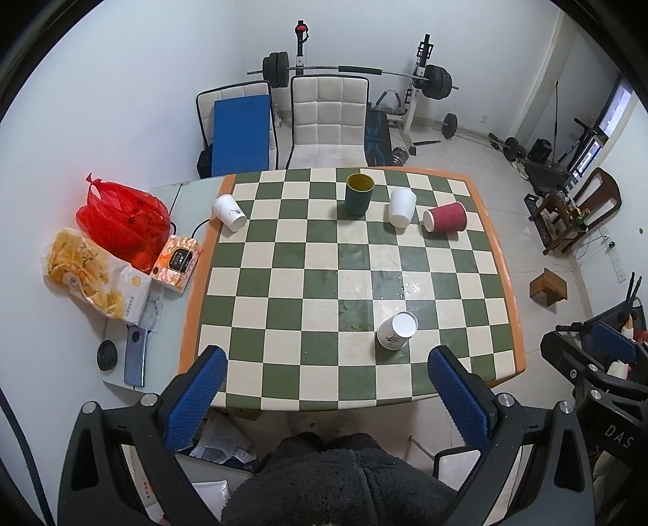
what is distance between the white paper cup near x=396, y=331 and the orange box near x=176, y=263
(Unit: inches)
20.4
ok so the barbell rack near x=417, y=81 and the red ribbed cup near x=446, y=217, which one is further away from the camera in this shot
barbell rack
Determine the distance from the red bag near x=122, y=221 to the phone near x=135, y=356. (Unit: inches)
13.3
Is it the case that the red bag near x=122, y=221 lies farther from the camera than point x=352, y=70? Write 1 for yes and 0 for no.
0
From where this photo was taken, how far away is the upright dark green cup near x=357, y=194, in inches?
22.8
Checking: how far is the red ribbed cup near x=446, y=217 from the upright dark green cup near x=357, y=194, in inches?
9.7
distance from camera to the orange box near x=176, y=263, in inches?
20.7
